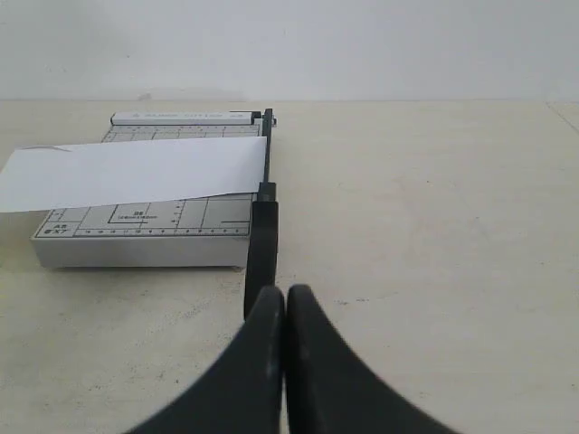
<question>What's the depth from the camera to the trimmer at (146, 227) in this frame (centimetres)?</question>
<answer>about 35.7 centimetres</answer>
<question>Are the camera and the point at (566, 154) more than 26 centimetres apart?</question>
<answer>yes</answer>
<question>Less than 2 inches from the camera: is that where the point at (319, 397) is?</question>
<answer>no</answer>
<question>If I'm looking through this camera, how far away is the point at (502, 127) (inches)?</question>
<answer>about 22.9 inches</answer>
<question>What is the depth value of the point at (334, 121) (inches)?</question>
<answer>about 23.8 inches</answer>
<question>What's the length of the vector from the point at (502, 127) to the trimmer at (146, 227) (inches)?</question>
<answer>about 18.3 inches</answer>
